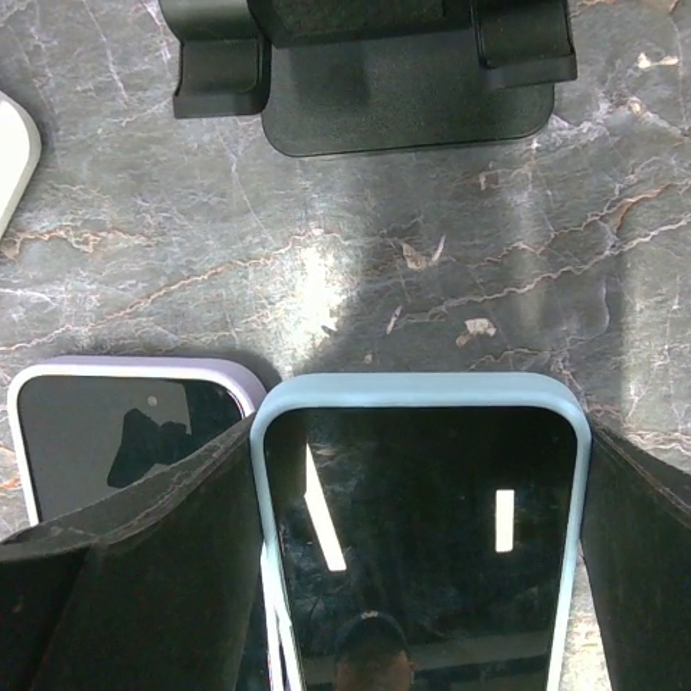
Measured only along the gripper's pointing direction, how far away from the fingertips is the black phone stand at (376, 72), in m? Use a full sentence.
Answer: The fingertips would draw level with the black phone stand at (376, 72) after a forward move of 0.052 meters.
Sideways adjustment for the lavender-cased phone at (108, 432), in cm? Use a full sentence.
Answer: The left/right displacement of the lavender-cased phone at (108, 432) relative to the tool tip is 8.9 centimeters to the left.
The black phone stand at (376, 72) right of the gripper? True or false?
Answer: false
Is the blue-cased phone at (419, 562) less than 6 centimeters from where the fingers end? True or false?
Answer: true
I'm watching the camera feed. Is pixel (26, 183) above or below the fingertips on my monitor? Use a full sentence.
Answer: Pixel (26, 183) appears above the fingertips in the picture.
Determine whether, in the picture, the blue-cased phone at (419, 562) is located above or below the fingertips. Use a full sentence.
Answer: In the picture, the blue-cased phone at (419, 562) is below the fingertips.
